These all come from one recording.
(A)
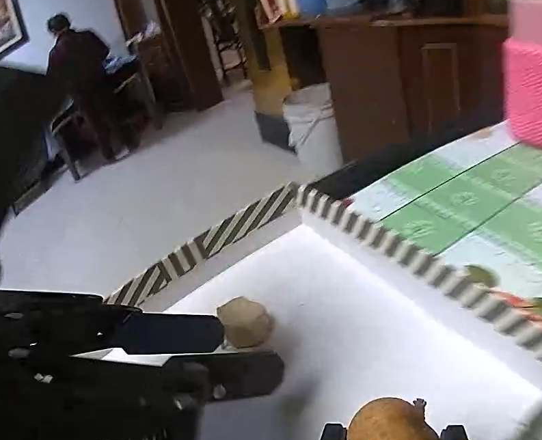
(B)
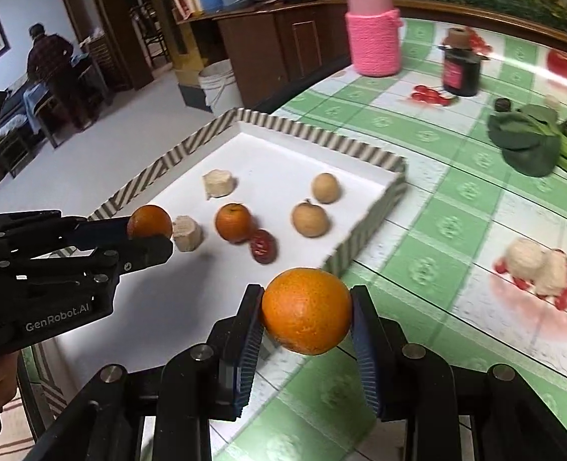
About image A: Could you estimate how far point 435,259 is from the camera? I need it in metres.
I'd say 0.198 meters.
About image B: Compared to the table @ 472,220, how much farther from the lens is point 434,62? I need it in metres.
Roughly 0.205 meters farther from the camera.
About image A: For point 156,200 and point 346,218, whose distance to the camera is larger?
It would be point 156,200.
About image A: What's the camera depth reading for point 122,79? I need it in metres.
About 3.454 meters from the camera.
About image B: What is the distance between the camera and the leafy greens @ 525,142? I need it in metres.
0.235 meters from the camera.
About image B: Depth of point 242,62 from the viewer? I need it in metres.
Point 242,62 sits about 1.493 meters away.
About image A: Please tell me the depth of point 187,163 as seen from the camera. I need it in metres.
Estimated at 2.660 meters.
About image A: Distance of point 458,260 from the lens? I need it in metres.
It's about 0.241 meters away.
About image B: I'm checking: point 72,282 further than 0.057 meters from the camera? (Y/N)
Y
